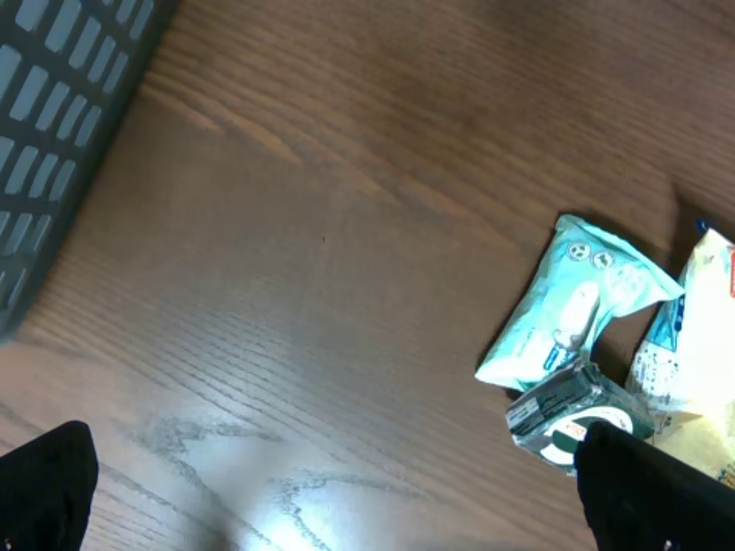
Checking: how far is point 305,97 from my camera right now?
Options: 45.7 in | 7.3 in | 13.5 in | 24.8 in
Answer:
13.5 in
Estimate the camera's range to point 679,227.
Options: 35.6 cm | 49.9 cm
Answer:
35.6 cm
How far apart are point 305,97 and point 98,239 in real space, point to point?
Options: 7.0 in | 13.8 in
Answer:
7.0 in
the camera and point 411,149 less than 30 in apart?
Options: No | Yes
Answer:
Yes
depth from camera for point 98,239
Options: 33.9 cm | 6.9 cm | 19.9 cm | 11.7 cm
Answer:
33.9 cm
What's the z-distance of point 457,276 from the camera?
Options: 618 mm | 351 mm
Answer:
351 mm
